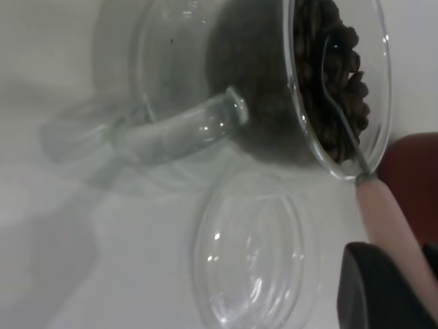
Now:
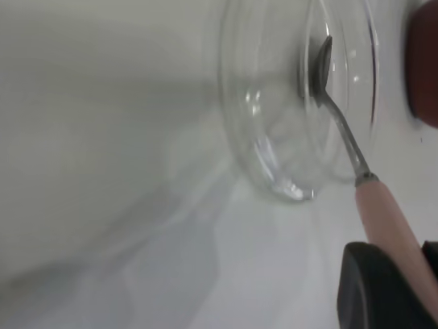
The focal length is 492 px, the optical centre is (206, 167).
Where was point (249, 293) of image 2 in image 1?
out of view
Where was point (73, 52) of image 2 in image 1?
[92, 292]
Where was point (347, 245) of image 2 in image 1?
on the gripper
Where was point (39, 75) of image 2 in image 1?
[71, 313]
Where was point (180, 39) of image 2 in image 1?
[165, 254]
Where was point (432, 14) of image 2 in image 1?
[396, 156]
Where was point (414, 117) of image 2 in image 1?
hidden
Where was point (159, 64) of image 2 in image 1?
[149, 277]
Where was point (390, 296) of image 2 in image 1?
on the gripper
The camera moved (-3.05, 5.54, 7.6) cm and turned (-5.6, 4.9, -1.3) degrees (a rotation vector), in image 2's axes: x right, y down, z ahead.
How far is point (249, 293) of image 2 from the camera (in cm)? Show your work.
Match in image 1: out of view, so can't triangulate
Estimated depth ~ 18.4 cm
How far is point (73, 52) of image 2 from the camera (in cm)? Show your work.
Match in image 1: (92, 292)
Lens distortion: small
Without the rotation = (92, 292) rotated by (5.6, -4.9, 1.3) degrees = (47, 241)
Disparity in y = 241 - 52 = 189 px
Pixels from centre = 241 - 167 = 74 px
Depth = (focal length * move down - pixels from centre * move ahead) / disparity = (492 * 5.54 - 74 * 7.6) / 189 = (2725.68 - 562.4) / 189 = 2163.28 / 189 = 11.4 cm
